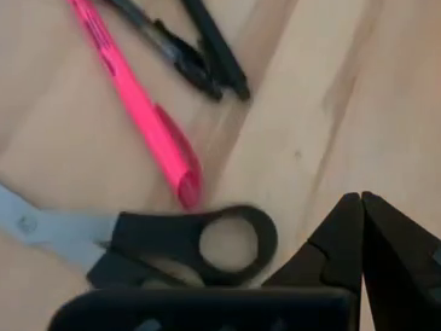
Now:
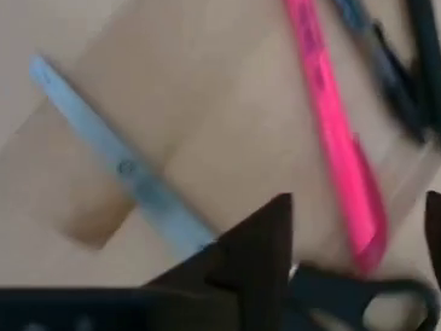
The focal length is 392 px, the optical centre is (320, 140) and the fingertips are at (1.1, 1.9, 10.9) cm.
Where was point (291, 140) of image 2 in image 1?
[104, 120]
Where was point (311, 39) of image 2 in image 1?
[97, 40]
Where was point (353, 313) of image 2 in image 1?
[183, 245]
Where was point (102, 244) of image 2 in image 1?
out of view
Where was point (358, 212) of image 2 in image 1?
[167, 157]
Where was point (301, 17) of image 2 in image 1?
[88, 27]
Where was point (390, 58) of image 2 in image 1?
[177, 43]
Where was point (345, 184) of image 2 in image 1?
[152, 140]
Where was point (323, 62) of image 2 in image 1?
[112, 55]
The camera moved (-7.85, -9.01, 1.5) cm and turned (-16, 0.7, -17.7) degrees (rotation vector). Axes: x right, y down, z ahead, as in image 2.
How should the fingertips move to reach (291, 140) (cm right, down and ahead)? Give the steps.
In image 1: (104, 120)
Lens distortion: small
With the camera's turn undone = (104, 120) rotated by (16, -0.7, 17.7) degrees = (115, -67)
Disparity in y = -67 − 140 = -207 px
Pixels from centre = -67 − 140 = -207 px
Depth = (focal length × move down − pixels from centre × move ahead) / disparity = (392 × (-9.01) − (-207) × 1.5) / (-207) = (-3531.92 − (-310.5)) / (-207) = -3221.42 / (-207) = 15.6 cm
Right of the camera = (x − centre x) × depth / focal length = (291 − 320) × 15.6 / 392 = -1.2 cm
Down from the camera = (y − centre y) × depth / focal length = (140 − 140) × 15.6 / 392 = 0.0 cm
Offset = (right, down, depth) − fingertips = (-1.2, 0.0, 15.6) − (1.1, 1.9, 10.9) = (-2.3, -1.9, 4.7) cm
Between the fingers? no
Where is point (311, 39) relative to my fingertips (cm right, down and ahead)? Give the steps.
In image 1: (97, 40)
Lens distortion: small
With the camera's turn undone = (97, 40) rotated by (16, -0.7, 17.7) degrees = (122, -168)
Disparity in y = -168 − 39 = -207 px
Pixels from centre = -168 − 140 = -308 px
Depth = (focal length × move down − pixels from centre × move ahead) / disparity = (392 × (-9.01) − (-308) × 1.5) / (-207) = (-3531.92 − (-462)) / (-207) = -3069.92 / (-207) = 14.8 cm
Right of the camera = (x − centre x) × depth / focal length = (311 − 320) × 14.8 / 392 = -0.3 cm
Down from the camera = (y − centre y) × depth / focal length = (39 − 140) × 14.8 / 392 = -3.8 cm
Offset = (right, down, depth) − fingertips = (-0.3, -3.8, 14.8) − (1.1, 1.9, 10.9) = (-1.4, -5.7, 3.9) cm
Between the fingers? no
